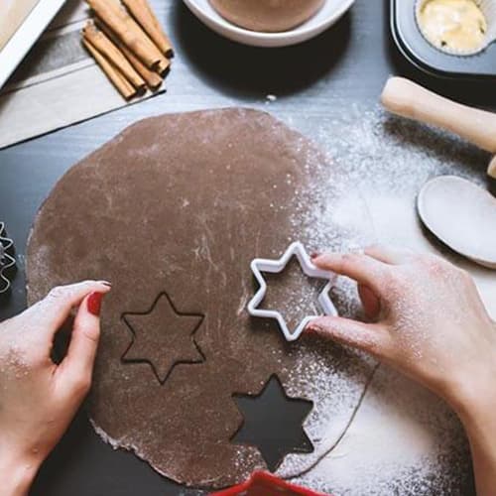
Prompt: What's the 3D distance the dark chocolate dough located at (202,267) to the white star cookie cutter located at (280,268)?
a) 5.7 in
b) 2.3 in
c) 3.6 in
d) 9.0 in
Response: b

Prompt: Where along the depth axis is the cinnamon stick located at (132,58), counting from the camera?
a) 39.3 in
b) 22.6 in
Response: a

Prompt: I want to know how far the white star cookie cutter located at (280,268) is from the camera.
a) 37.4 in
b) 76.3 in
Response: a

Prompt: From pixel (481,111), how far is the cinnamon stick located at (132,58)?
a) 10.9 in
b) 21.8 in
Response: a

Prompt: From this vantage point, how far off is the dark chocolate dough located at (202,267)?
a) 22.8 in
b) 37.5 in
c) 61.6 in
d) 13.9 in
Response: b

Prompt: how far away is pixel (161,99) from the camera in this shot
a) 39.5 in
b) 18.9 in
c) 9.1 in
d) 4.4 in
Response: a

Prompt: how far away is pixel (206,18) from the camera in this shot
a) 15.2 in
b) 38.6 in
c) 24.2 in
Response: b

